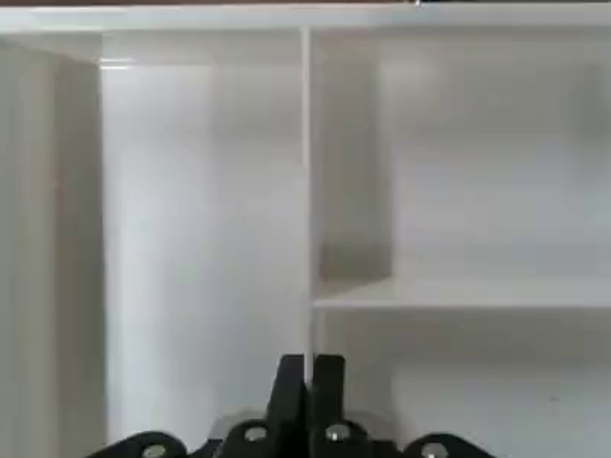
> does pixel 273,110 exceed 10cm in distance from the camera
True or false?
true
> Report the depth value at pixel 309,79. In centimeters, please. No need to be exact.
approximately 16cm
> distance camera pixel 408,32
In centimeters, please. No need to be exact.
approximately 14cm
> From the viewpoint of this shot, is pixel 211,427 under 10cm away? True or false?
false
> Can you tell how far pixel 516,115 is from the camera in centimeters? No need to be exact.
approximately 17cm
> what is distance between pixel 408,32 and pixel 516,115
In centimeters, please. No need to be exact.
approximately 5cm
